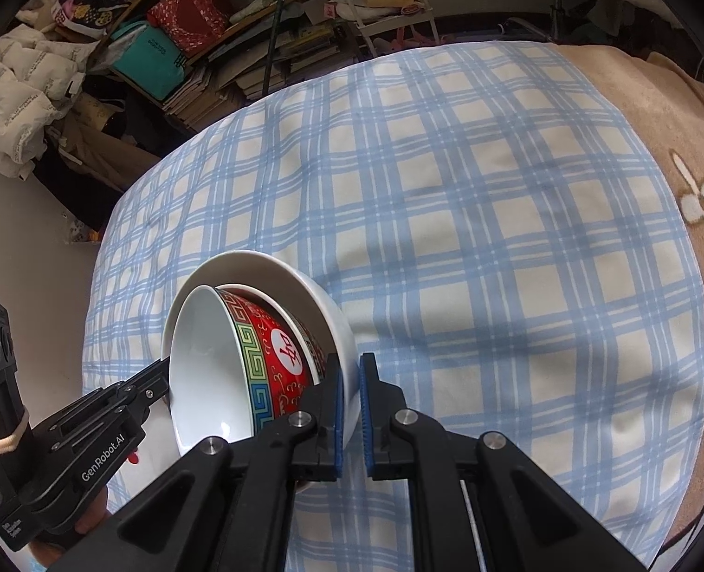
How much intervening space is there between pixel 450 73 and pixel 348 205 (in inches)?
6.88

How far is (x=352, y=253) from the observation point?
7.36 inches

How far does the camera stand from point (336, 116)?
22.6 centimetres

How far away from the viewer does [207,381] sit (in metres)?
0.150

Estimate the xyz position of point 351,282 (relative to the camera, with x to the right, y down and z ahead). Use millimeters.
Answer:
(-1, -2, 183)

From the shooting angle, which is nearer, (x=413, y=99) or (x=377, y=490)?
(x=377, y=490)

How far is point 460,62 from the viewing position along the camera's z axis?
0.206 m

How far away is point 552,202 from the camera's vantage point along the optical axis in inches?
5.70

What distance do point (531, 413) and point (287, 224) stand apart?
0.211 m

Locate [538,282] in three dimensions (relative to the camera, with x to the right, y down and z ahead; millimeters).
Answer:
(106, -2, 139)

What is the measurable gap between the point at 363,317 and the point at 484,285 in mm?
75

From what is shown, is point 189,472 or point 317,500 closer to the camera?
point 189,472

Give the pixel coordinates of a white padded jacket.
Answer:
[17, 101]

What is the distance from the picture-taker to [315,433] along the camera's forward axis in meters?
0.072

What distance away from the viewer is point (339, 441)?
71 millimetres

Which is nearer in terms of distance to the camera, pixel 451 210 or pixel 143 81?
pixel 451 210

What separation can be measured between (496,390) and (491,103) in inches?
8.40

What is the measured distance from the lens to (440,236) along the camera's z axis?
170 millimetres
